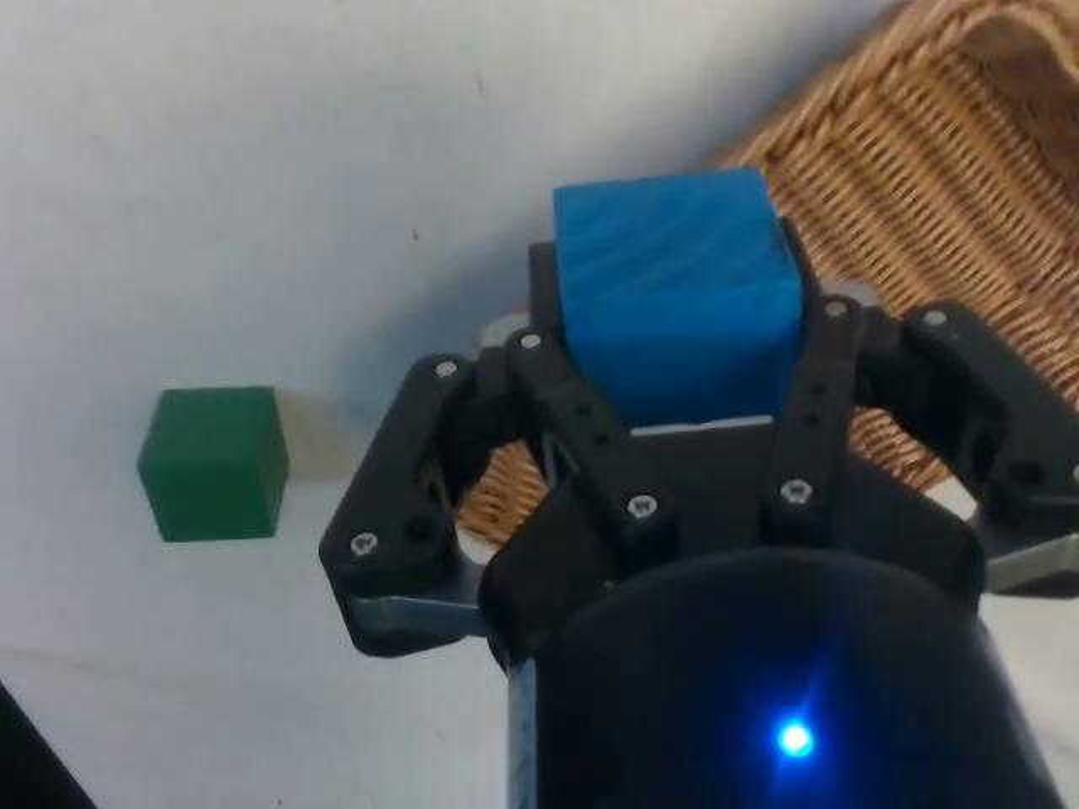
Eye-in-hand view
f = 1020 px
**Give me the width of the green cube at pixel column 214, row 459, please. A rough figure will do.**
Something like 7 cm.

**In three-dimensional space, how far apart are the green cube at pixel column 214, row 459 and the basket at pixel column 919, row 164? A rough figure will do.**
The distance is about 31 cm.

